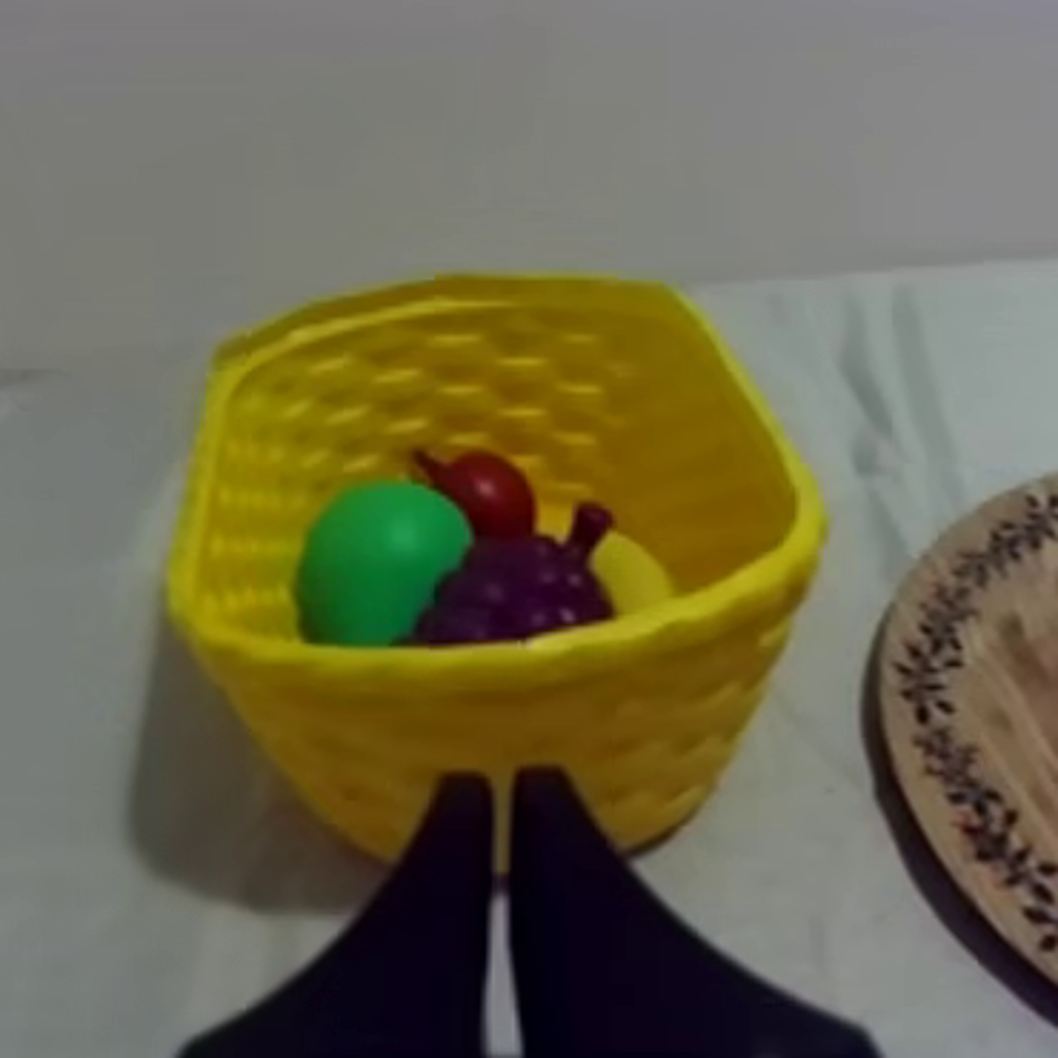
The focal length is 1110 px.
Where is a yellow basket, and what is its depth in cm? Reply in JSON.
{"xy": [570, 376], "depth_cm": 46.9}
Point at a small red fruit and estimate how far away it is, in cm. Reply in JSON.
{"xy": [478, 478], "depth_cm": 45.1}
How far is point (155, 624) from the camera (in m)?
0.47
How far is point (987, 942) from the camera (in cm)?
28.5
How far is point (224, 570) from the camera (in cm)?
36.1
